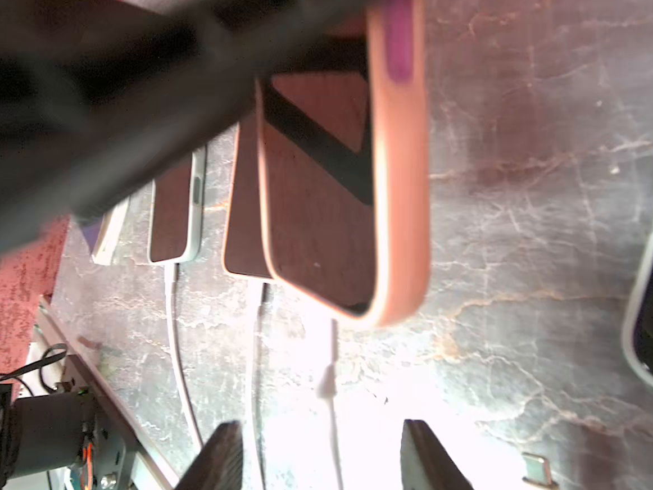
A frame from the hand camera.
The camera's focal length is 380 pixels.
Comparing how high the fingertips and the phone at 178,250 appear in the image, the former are lower.
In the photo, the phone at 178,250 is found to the left of the gripper.
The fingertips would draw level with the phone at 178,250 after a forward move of 0.207 meters.
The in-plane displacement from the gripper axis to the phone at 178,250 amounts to 0.115 meters to the left and 0.065 meters down.
